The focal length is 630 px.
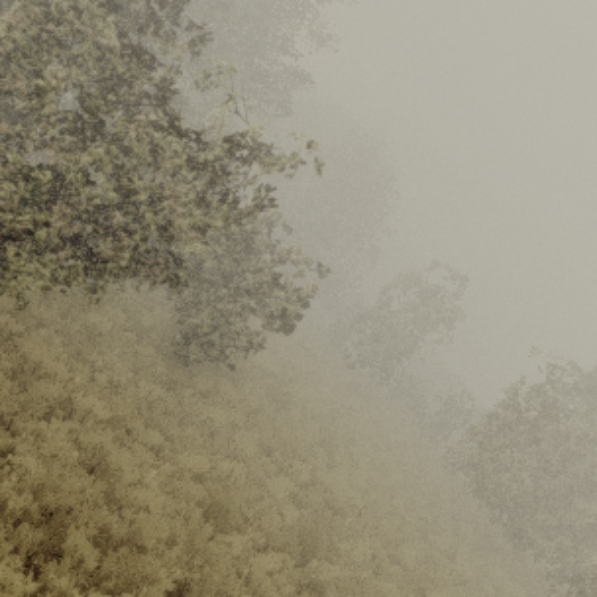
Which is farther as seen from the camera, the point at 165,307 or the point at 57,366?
the point at 165,307

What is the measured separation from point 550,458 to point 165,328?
12.2 m

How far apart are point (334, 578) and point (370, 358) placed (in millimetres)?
20875

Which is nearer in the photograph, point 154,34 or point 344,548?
point 154,34

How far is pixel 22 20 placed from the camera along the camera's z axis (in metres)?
8.98

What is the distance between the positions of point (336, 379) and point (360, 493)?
1305 centimetres

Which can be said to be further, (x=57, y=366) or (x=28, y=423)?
(x=57, y=366)

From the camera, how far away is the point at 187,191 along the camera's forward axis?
8.81 m

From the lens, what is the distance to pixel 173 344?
14816mm

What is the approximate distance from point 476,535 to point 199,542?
1223 centimetres

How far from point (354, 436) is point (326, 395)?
9.47ft

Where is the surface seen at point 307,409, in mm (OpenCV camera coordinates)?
(355, 3397, 19679)

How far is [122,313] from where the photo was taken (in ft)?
48.3

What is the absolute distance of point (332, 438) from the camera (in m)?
16.5

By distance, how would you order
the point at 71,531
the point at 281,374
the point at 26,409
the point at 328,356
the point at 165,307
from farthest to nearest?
the point at 328,356 → the point at 281,374 → the point at 165,307 → the point at 26,409 → the point at 71,531

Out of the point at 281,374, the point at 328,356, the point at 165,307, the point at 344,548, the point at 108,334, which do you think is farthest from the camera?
the point at 328,356

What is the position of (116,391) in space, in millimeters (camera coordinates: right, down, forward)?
(-3275, 1685, 11962)

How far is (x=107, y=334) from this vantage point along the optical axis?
1352cm

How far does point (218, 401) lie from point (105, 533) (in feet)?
21.7

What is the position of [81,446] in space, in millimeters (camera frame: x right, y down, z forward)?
(-2895, 1988, 8915)

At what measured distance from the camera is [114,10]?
31.2 ft

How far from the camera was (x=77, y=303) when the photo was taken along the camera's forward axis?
46.8ft
